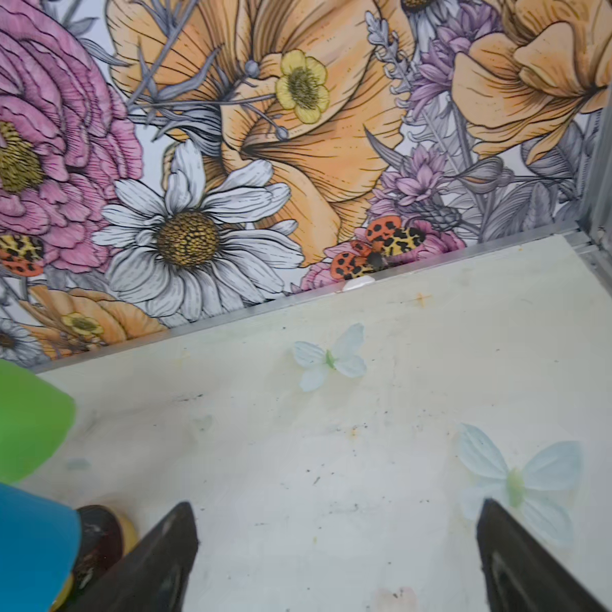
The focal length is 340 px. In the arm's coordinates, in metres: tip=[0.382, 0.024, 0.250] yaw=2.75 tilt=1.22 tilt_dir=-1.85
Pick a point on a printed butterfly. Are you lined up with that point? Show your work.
Printed butterfly: pixel (517, 477)
Going straight down, the gripper lands at: (419, 607)
Error right in the image ≈ 0.101 m
Error up in the image ≈ 0.083 m
Image right, in the arm's axes = (cos(yaw), sin(yaw)) = (cos(2.75), sin(2.75)) = (-0.924, 0.382)
Image up, in the arm's axes = (-sin(yaw), cos(yaw)) = (-0.382, -0.924)
Move = error right × image right + error up × image up = 0.101 × (-0.924, 0.382) + 0.083 × (-0.382, -0.924) = (-0.125, -0.038) m
New position = tip + move = (0.382, 0.024) + (-0.125, -0.038) = (0.257, -0.014) m
Length of the move = √((-0.125)² + (-0.038)²) = 0.131 m
Lined up (within 0.02 m)? 0.131 ≥ 0.02, so no
